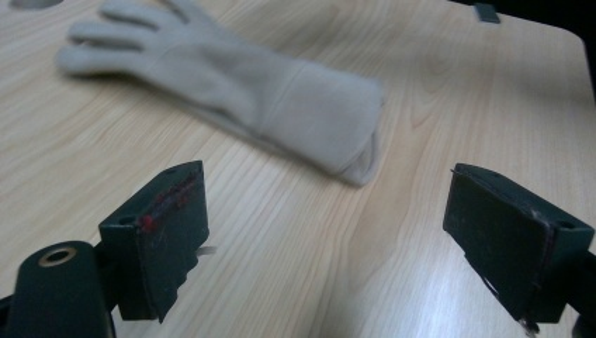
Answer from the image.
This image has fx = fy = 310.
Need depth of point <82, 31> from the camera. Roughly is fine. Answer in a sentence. I'd say 9 inches.
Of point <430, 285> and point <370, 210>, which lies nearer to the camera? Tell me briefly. Point <430, 285>.
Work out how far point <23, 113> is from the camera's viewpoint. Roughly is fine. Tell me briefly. 8 inches or so.
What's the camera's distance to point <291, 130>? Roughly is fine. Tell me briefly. Maybe 8 inches.
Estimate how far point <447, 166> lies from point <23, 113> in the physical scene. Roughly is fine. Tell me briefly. roughly 11 inches
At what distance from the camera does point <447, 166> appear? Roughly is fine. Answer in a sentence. It's roughly 8 inches from the lens.
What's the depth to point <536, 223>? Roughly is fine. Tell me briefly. Estimated at 3 inches.
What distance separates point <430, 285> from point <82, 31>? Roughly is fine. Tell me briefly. Best guess: 12 inches.
